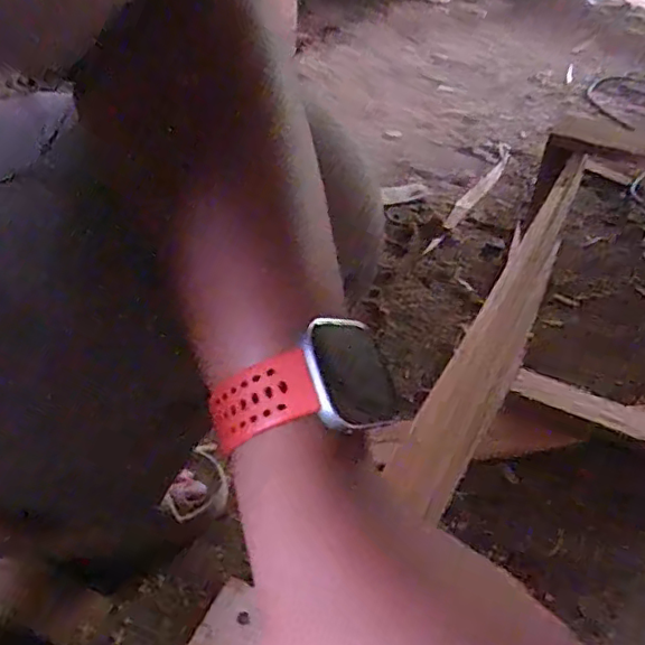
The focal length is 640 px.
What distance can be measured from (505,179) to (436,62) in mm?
451

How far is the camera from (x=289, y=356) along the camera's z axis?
212 millimetres

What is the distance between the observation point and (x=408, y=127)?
1.287 metres

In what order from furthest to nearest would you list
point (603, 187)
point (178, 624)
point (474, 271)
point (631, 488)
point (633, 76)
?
point (633, 76) > point (603, 187) > point (474, 271) > point (631, 488) > point (178, 624)

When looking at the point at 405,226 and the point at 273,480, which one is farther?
the point at 405,226

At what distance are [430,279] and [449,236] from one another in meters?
0.104

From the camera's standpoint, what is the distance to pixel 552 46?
146.1 centimetres

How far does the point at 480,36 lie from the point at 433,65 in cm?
19.9

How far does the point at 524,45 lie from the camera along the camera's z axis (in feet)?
4.899

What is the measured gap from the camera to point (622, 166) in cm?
103.9

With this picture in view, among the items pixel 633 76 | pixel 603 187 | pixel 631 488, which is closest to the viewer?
pixel 631 488

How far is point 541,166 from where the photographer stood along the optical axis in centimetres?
113.5

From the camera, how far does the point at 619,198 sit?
1.025 metres

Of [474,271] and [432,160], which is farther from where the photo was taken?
[432,160]

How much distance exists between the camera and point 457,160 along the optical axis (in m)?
1.197

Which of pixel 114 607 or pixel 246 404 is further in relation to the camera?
pixel 114 607

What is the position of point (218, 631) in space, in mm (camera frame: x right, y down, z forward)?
(-36, 108, 223)

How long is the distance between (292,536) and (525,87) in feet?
4.812

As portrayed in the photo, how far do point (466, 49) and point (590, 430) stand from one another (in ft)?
3.590

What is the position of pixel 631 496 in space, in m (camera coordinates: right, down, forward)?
(0.321, 0.181, 0.665)

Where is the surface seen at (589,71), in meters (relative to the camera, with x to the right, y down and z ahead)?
(0.579, -0.545, 1.382)

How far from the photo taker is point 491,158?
1173mm

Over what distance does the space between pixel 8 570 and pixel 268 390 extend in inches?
19.79
